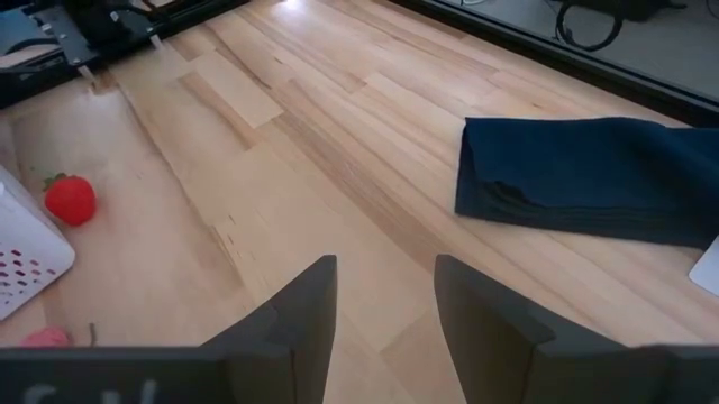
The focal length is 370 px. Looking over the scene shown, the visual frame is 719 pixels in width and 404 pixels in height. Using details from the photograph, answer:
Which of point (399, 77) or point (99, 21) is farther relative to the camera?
point (99, 21)

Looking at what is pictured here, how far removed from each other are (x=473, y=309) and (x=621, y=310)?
22.0cm

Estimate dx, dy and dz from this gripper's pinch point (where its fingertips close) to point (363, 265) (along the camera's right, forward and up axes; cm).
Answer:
(-0.6, 17.0, -2.9)

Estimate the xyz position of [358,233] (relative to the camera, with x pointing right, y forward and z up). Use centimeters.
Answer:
(0.2, 29.8, -2.5)

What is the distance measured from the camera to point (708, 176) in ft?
0.84

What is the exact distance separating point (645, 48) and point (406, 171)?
186.1 cm

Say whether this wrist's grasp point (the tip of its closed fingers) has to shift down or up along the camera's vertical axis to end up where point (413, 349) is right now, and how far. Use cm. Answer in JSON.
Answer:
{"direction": "down", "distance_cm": 7.7}

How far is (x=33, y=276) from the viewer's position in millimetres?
283

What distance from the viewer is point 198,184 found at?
35.7 centimetres

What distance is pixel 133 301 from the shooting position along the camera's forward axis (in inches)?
11.23

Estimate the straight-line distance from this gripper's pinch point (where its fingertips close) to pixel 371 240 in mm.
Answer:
183

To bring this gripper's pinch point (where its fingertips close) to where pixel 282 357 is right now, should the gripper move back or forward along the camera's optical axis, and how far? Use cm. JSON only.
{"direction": "back", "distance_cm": 5.6}

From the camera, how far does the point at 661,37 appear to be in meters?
1.62

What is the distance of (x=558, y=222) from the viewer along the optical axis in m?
0.27

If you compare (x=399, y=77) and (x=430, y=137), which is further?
(x=399, y=77)

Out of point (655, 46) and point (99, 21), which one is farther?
point (655, 46)

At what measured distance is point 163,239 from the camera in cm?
32.0

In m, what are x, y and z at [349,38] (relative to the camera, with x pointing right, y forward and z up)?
(-0.009, 0.493, 0.224)

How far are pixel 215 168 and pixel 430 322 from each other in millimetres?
256

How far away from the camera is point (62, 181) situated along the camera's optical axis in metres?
0.34

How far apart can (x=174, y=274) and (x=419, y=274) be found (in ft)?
0.65

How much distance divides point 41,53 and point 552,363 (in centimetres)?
75.3

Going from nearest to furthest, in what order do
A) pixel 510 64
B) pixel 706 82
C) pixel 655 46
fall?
1. pixel 510 64
2. pixel 706 82
3. pixel 655 46

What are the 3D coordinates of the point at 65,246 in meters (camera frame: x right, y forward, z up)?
(-0.245, 0.304, -0.036)

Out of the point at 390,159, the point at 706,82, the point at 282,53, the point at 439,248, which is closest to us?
the point at 439,248

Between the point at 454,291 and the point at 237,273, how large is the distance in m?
0.23

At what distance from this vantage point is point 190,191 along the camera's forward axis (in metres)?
0.35
